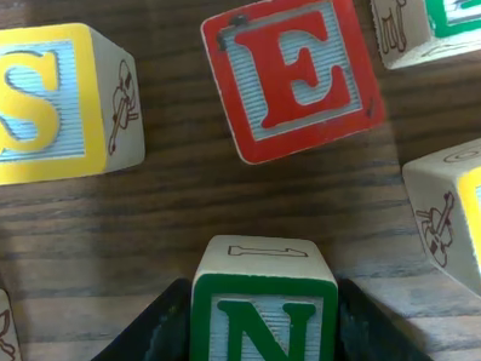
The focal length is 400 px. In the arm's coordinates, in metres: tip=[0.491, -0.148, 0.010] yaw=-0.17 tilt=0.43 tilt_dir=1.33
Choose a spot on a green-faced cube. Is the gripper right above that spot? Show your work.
Green-faced cube: at (264, 284)
Where the gripper would land: (254, 302)
Gap right in the picture ≈ 0.001 m
Gap up in the picture ≈ 0.010 m
Picture right, in the arm's axes = (cos(yaw), sin(yaw)) = (cos(-0.17), sin(-0.17)) = (0.986, -0.169)
Picture up, in the arm's axes = (-sin(yaw), cos(yaw)) = (0.169, 0.986)
Move = gap right · picture right + gap up · picture up = 0.001 · (0.986, -0.169) + 0.010 · (0.169, 0.986) = (0.003, 0.010) m
New position = tip + move = (0.491, -0.148) + (0.003, 0.010) = (0.494, -0.138) m
Length of the move = √(0.003² + 0.010²) = 0.010 m
Lined up (within 0.02 m)? 0.010 < 0.02, so yes
